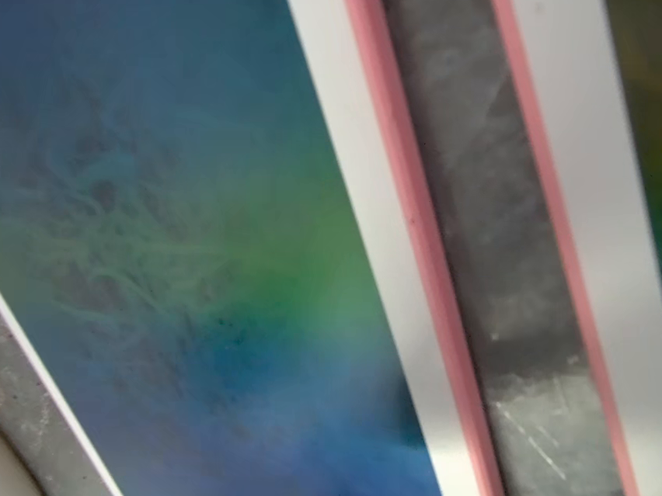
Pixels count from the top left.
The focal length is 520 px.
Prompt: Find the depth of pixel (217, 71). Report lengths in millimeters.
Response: 93 mm.

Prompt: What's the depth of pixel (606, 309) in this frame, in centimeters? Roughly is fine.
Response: 7 cm.

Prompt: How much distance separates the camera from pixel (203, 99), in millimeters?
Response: 98 mm.

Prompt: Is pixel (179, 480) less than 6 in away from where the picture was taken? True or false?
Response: False.

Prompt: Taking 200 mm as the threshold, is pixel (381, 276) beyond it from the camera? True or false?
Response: False.

